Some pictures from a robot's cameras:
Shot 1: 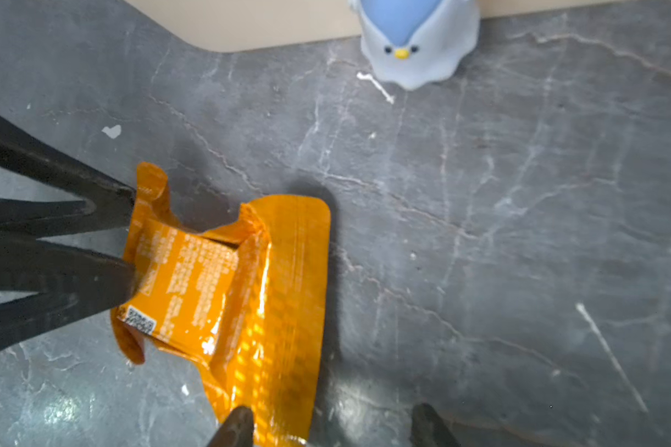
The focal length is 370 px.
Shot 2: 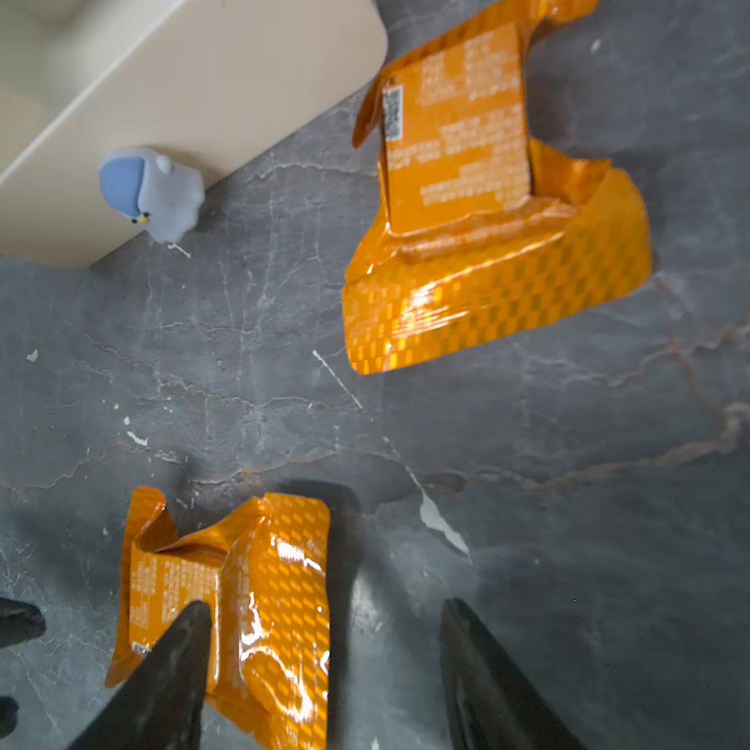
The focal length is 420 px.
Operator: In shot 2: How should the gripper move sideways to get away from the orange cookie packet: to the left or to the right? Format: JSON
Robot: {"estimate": "left"}
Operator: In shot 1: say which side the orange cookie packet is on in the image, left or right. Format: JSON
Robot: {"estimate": "left"}
